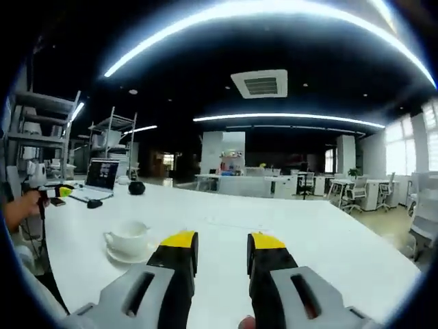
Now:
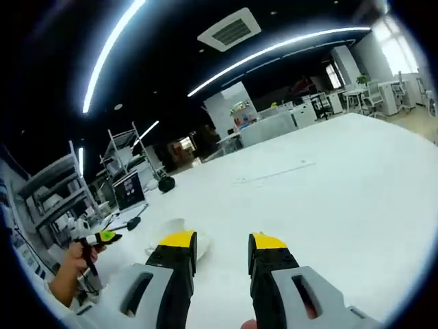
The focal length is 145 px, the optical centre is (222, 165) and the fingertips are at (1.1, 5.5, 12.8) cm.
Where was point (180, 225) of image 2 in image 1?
[142, 230]
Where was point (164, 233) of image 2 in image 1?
[126, 229]
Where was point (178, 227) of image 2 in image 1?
[141, 232]
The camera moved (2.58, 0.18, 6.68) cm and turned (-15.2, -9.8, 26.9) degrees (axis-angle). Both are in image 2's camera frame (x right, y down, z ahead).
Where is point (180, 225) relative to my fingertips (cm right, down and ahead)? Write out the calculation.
In image 1: (142, 230)
Lens distortion: too large to triangulate
Estimated depth ≈ 29.0 cm
Right of the camera ≈ -9.3 cm
Down from the camera ≈ 13.3 cm
From the fingertips = (right, down, depth) − fingertips = (-9.3, 13.3, 29.0) − (1.1, 5.5, 12.8) = (-10.4, 7.8, 16.2) cm
Is that point where the fingertips would close? no
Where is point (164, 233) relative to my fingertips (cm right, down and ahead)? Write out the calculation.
In image 1: (126, 229)
Lens distortion: too large to triangulate
Estimated depth ≈ 28.6 cm
Right of the camera ≈ -13.2 cm
Down from the camera ≈ 15.6 cm
From the fingertips = (right, down, depth) − fingertips = (-13.2, 15.6, 28.6) − (1.1, 5.5, 12.8) = (-14.3, 10.1, 15.8) cm
Is that point where the fingertips would close? no
